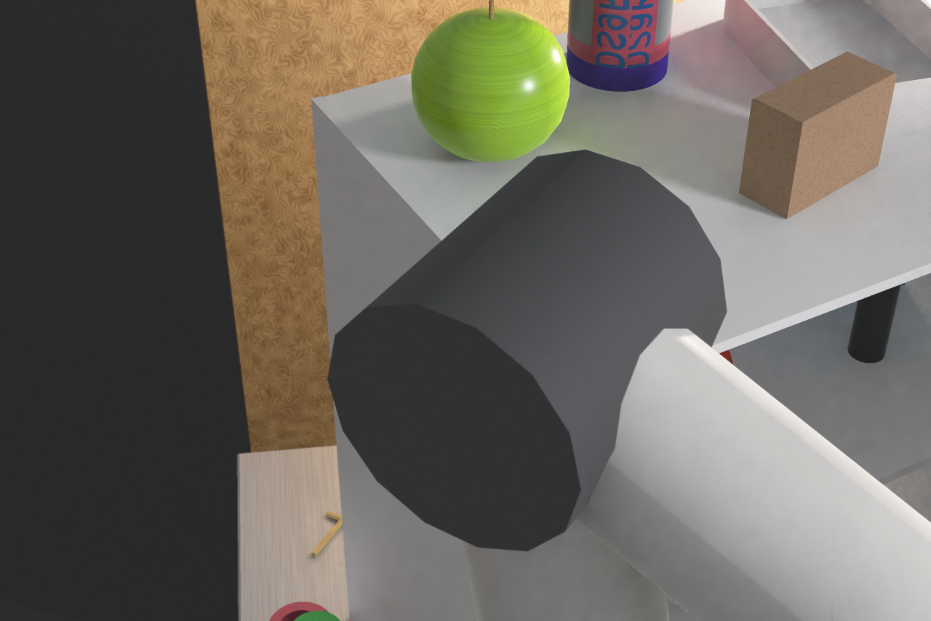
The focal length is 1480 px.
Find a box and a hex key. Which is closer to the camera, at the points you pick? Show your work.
Box: at (816, 134), depth ≈ 71.7 cm
Hex key: at (329, 534), depth ≈ 116.5 cm
Depths: 71.7 < 116.5
Closer to the camera: box
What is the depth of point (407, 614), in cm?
96.8
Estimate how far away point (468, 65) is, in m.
0.73
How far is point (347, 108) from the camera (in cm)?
82.3
